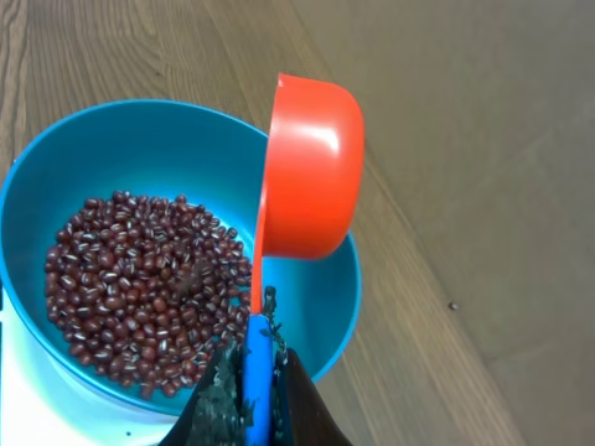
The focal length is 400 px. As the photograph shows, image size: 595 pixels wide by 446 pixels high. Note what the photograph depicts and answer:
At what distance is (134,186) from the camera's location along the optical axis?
9.52 inches

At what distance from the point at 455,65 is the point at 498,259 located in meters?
0.20

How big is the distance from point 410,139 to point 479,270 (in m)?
0.16

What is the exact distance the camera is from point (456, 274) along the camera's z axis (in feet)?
1.35

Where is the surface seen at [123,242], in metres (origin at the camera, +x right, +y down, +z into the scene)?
(-0.095, 0.010, 0.213)

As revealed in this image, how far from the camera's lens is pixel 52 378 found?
0.18m

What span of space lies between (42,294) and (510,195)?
1.203 ft

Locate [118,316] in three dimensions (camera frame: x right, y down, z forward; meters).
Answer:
(-0.088, 0.046, 0.191)

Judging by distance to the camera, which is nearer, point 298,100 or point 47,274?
point 298,100

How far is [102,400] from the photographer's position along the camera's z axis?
18.8cm

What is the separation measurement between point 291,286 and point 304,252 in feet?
0.40

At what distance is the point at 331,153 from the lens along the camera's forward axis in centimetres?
11.7

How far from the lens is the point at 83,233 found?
0.20 meters

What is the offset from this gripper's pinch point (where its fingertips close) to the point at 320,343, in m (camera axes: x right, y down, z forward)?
(0.018, 0.024, 0.100)

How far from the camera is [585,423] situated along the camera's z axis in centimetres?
31.9

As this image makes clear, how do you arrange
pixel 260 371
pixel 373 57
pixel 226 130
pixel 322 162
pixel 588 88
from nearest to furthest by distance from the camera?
1. pixel 260 371
2. pixel 322 162
3. pixel 226 130
4. pixel 588 88
5. pixel 373 57

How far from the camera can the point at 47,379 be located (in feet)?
0.60

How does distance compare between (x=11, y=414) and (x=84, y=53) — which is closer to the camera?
(x=11, y=414)

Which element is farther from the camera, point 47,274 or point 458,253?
point 458,253

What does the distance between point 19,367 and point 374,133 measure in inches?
17.31

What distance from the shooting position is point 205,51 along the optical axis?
464 mm

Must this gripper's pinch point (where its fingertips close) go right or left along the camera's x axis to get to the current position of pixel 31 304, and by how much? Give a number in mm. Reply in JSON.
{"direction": "left", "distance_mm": 104}

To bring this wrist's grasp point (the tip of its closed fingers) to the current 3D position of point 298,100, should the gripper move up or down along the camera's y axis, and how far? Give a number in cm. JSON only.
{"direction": "up", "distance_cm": 7.1}

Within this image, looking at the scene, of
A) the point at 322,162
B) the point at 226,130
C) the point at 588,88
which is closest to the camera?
the point at 322,162

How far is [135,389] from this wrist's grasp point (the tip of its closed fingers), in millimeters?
120

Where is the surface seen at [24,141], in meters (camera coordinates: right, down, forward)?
(-0.199, -0.059, 0.278)

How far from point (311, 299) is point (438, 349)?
19.1 cm
